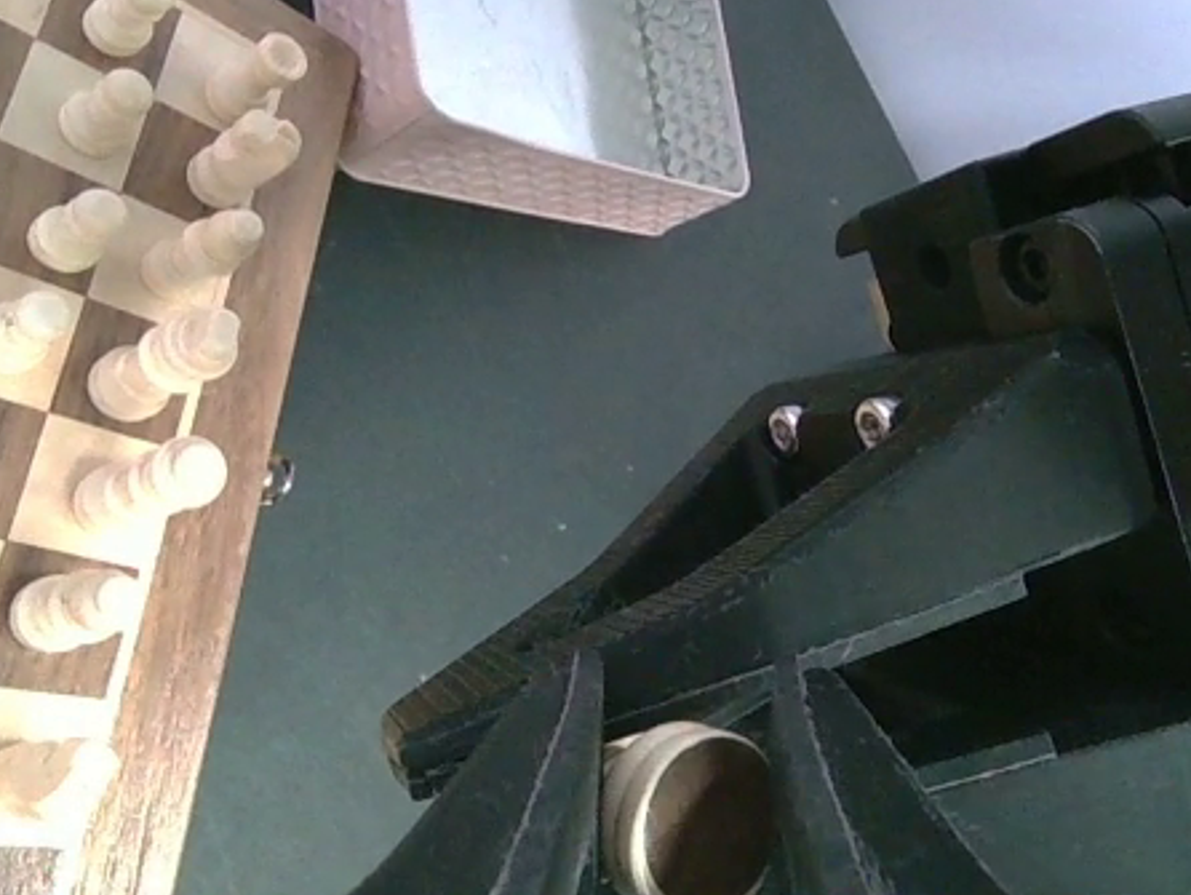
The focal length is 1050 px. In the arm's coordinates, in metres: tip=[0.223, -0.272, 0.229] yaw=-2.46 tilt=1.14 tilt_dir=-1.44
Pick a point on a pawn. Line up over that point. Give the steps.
Pawn: pixel (105, 113)
Where the gripper would land: (675, 721)
Error right in the image ≈ -0.019 m
Error up in the image ≈ 0.149 m
Image right, in the arm's axes = (cos(yaw), sin(yaw)) = (cos(-2.46), sin(-2.46)) = (-0.777, -0.630)
Image up, in the arm's axes = (-sin(yaw), cos(yaw)) = (0.630, -0.777)
Move = error right × image right + error up × image up = -0.019 × (-0.777, -0.630) + 0.149 × (0.630, -0.777) = (0.109, -0.104) m
Target = tip + move = (0.223, -0.272) + (0.109, -0.104) = (0.332, -0.376) m
Distance to move = √(0.109² + (-0.104)²) = 0.151 m
Lined up to begin with (within 0.02 m)? 0.151 ≥ 0.02, so no
